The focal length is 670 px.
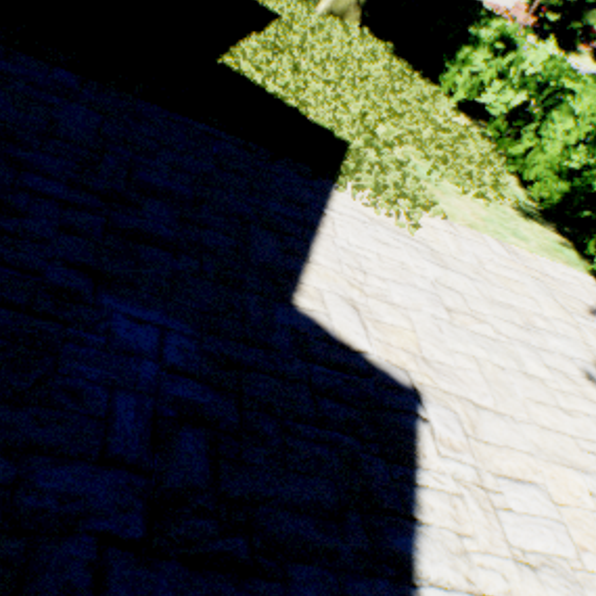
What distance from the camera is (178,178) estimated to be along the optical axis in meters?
5.57

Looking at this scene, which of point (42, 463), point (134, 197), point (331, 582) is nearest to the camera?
point (42, 463)

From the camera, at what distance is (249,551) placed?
10.1ft

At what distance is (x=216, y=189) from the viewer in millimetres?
5731

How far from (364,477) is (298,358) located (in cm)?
91

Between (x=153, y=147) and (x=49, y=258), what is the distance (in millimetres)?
2137

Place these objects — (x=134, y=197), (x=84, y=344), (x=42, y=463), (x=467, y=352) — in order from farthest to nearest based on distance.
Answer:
(x=467, y=352)
(x=134, y=197)
(x=84, y=344)
(x=42, y=463)

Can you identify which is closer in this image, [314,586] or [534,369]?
[314,586]

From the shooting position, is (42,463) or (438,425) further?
(438,425)

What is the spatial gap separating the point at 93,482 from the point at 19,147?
9.53 feet

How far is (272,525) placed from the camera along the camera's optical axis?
10.6ft

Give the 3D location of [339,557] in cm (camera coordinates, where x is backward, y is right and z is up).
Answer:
(-329, 19, -123)

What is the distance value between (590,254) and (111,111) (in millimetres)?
6731

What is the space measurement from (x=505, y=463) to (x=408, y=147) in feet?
19.6

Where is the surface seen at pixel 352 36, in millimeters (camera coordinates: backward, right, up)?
(-14409, 1170, 5753)

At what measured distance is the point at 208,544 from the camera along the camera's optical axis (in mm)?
2997

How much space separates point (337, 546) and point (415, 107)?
962 centimetres

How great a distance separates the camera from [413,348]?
5140 mm

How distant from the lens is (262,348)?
428cm

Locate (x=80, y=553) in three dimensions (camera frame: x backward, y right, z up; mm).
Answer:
(-2695, -870, -1008)

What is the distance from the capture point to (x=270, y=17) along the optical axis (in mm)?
12004

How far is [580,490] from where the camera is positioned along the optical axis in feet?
15.3
